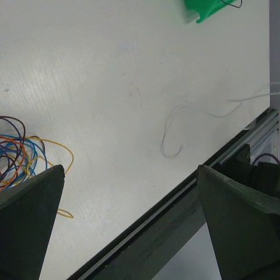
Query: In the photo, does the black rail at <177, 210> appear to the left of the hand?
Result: no
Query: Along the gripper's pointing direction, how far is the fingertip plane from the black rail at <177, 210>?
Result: around 0.129 m
